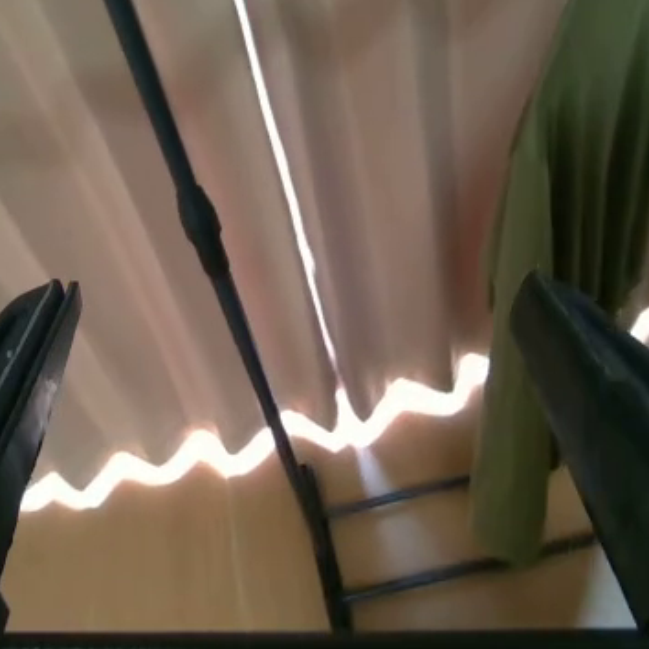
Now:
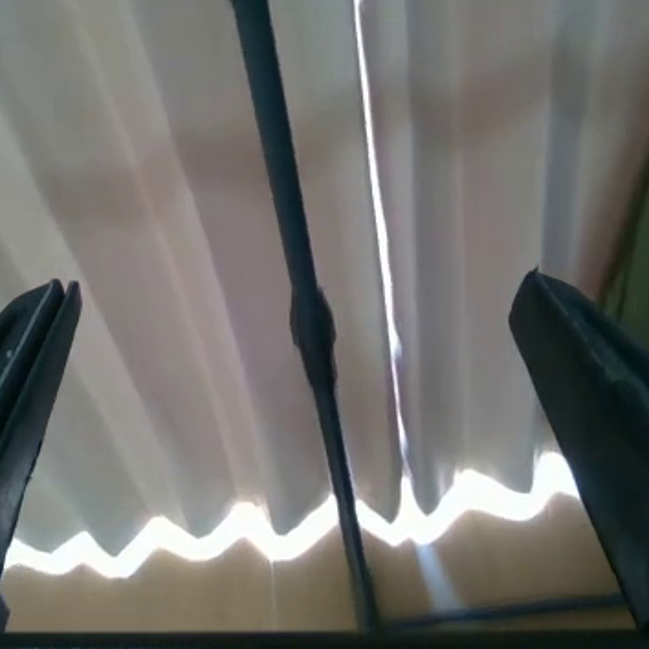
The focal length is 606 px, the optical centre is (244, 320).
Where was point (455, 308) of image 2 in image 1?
[359, 220]
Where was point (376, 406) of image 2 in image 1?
[301, 319]
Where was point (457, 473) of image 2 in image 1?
[387, 382]
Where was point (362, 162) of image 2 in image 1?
[251, 86]
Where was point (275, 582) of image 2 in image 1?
[232, 495]
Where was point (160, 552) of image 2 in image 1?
[124, 482]
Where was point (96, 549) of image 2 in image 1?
[64, 485]
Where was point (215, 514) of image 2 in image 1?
[171, 442]
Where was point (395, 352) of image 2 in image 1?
[309, 267]
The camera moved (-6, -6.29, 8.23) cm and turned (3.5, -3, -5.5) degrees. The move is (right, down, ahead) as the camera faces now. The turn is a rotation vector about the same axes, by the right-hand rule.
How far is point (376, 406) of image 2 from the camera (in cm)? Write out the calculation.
Match in image 1: (301, 319)
Lens distortion: small
Corrected for the turn = (301, 319) rotated by (-3.5, 3, 5.5) degrees = (331, 363)
Disparity in x = 331 - 376 = -45 px
Pixels from centre = 331 - 244 = 87 px
Depth = (focal length * move right - pixels from centre * move ahead) / disparity = (606 * (-6) - 87 * 8.23) / (-45) = (-3636 - 716.01) / (-45) = -4352.01 / (-45) = 96.7 cm
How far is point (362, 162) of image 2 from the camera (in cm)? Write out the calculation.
Match in image 1: (251, 86)
Lens distortion: small
Corrected for the turn = (251, 86) rotated by (-3.5, 3, 5.5) degrees = (303, 130)
Disparity in x = 303 - 362 = -59 px
Pixels from centre = 303 - 244 = 59 px
Depth = (focal length * move right - pixels from centre * move ahead) / disparity = (606 * (-6) - 59 * 8.23) / (-59) = (-3636 - 485.57) / (-59) = -4121.57 / (-59) = 69.9 cm
